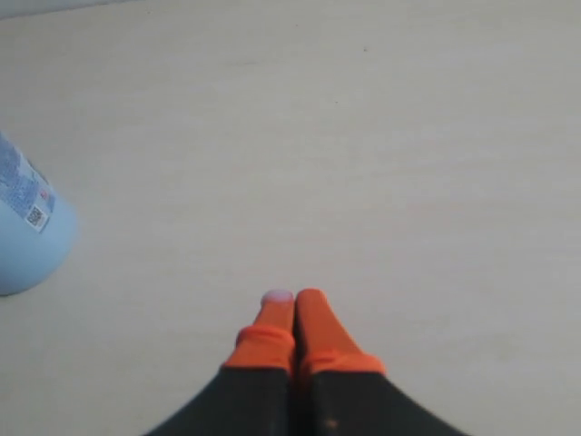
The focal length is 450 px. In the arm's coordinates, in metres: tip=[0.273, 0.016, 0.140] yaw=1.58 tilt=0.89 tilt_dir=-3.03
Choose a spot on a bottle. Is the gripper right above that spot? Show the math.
Bottle: at (37, 220)
Going straight down, the gripper lands at: (320, 401)
Gap right in the picture ≈ -0.182 m
Gap up in the picture ≈ 0.106 m
Picture right, in the arm's axes = (cos(yaw), sin(yaw)) = (cos(1.58), sin(1.58)) = (-0.009, 1.000)
Picture up, in the arm's axes = (-sin(yaw), cos(yaw)) = (-1.000, -0.009)
Move = gap right × picture right + gap up × picture up = -0.182 × (-0.009, 1.000) + 0.106 × (-1.000, -0.009) = (-0.104, -0.183) m
Target = tip + move = (0.273, 0.016) + (-0.104, -0.183) = (0.169, -0.167) m
Length of the move = √((-0.104)² + (-0.183)²) = 0.210 m
Lined up (within 0.02 m)? 0.210 ≥ 0.02, so no
